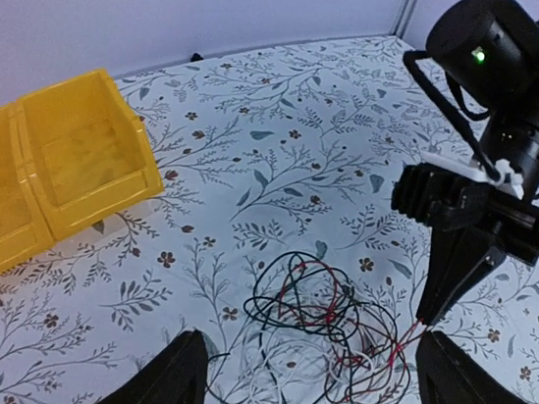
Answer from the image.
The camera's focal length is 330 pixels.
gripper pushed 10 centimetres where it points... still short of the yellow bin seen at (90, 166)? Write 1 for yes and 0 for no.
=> 1
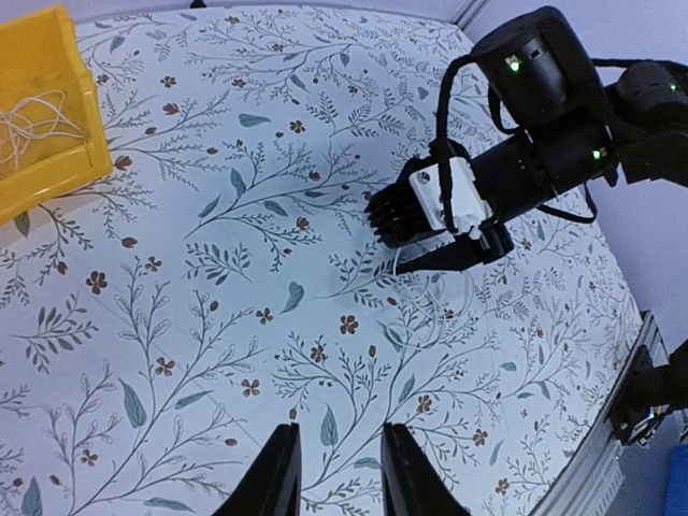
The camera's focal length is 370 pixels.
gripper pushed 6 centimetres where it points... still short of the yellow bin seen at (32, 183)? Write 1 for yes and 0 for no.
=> 1
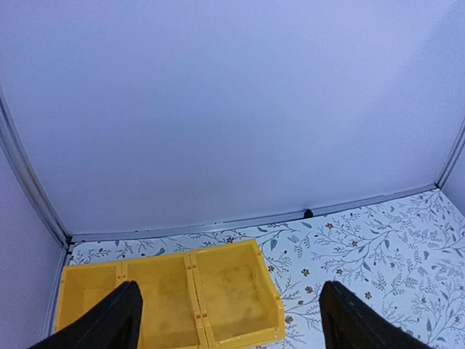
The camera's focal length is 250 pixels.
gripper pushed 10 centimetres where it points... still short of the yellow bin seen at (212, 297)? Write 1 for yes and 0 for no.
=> 1
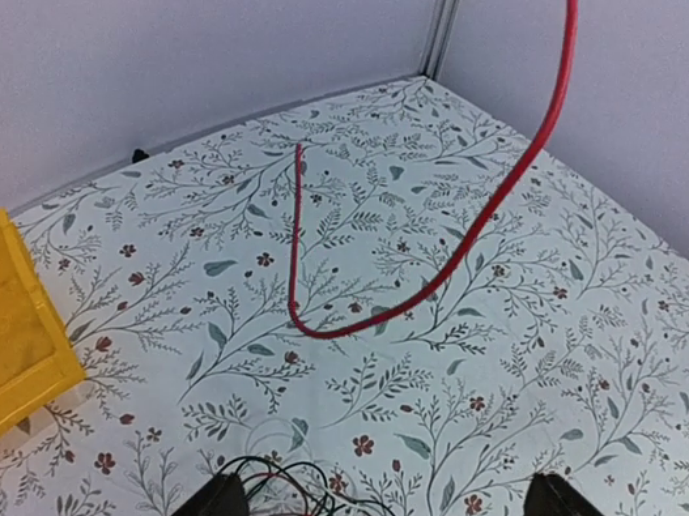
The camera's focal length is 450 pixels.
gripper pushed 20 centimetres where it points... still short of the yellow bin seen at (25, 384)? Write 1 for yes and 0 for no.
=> 0
